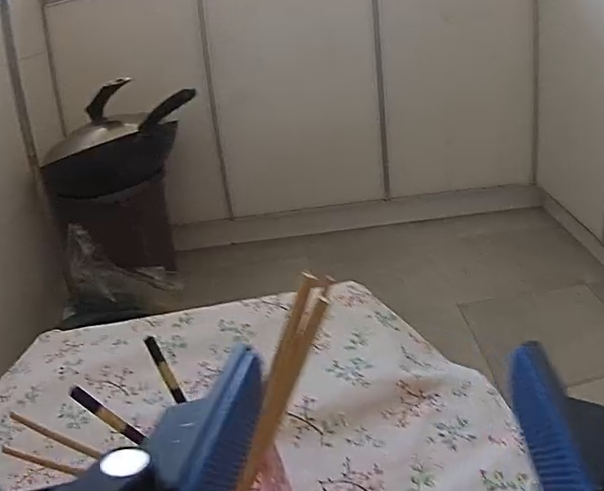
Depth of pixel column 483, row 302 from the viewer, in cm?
It's about 108.6 centimetres away.
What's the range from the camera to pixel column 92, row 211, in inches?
Somewhere near 43.1 inches.
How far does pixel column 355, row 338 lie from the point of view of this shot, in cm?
Around 59.9 centimetres.
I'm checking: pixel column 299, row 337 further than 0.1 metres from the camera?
yes
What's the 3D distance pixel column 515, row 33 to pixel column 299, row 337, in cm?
roughly 117.4 centimetres
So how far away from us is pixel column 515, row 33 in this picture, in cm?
Around 119.9 centimetres.
